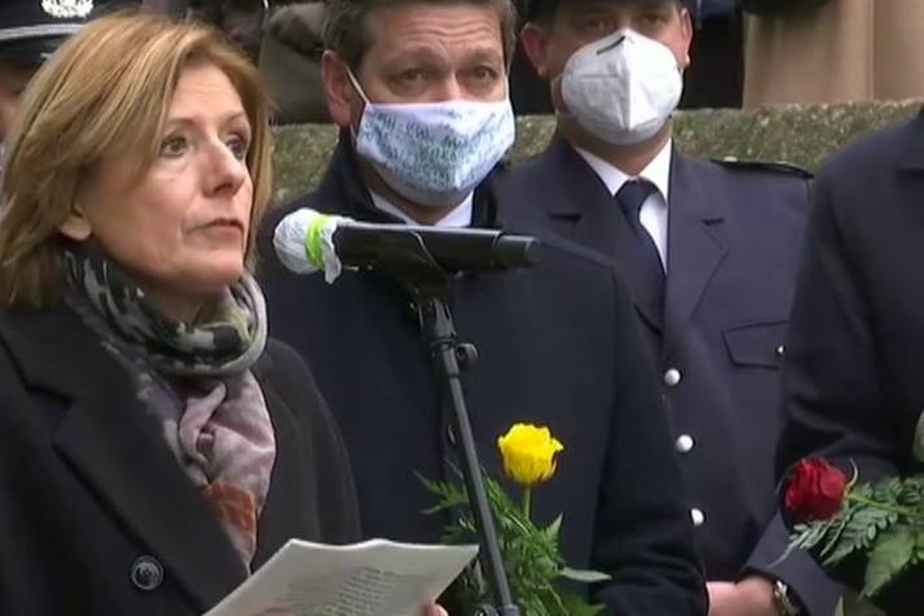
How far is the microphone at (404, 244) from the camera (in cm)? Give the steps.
Edges: (272, 233), (533, 261)
Physical size parallel to the image plane ≈ 34.8 cm
Size in pixels = √((533 - 272)² + (261 - 233)²) = 262 px
Focal length ≈ 6320 px
Depth = focal length × physical size / size in pixels = 6320 × 34.8 / 262 = 839.5 cm
